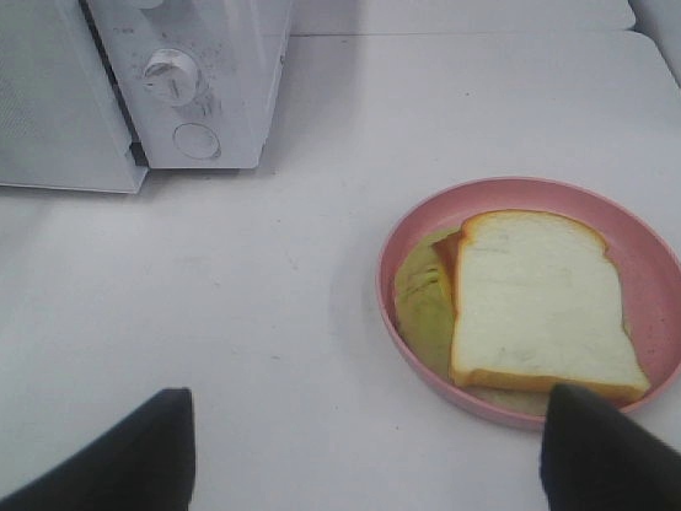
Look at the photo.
On which side, left or right, of the fingers is the plated sandwich near <535, 308>?
Answer: Confirmed: right.
how much further does the gripper need to advance to be level with the plated sandwich near <535, 308>
Answer: 9.4 inches ahead.
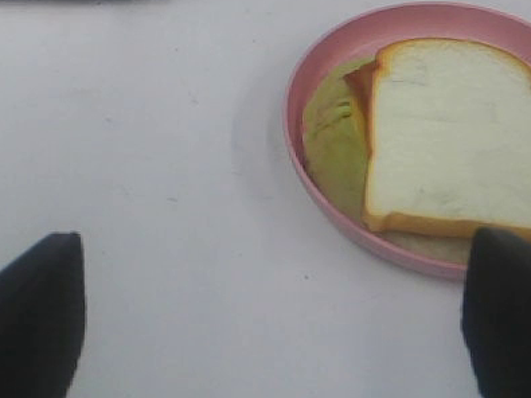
On which side, left or right, of the fingers is the sandwich near <457, 144>?
Answer: Confirmed: right.
how much further does the gripper need to advance to be level with the sandwich near <457, 144>
Answer: 9.5 inches ahead.
